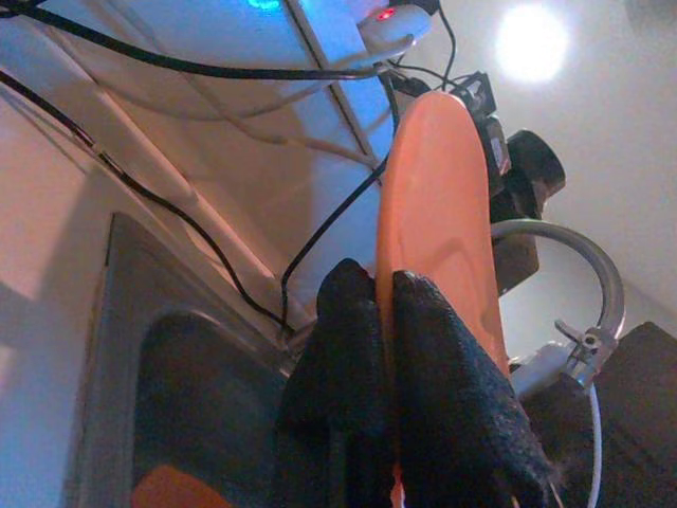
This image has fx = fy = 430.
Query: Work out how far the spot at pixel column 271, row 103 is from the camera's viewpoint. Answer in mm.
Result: Around 378 millimetres.
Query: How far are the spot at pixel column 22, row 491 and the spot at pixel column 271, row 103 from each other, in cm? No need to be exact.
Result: Around 32 centimetres, point to point.
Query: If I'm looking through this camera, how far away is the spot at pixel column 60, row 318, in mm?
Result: It's about 213 millimetres away.
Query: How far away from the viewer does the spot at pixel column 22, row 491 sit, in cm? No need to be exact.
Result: The spot at pixel column 22, row 491 sits about 15 centimetres away.
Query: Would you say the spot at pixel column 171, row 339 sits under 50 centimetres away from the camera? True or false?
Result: true
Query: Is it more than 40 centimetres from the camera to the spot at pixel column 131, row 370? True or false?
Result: false
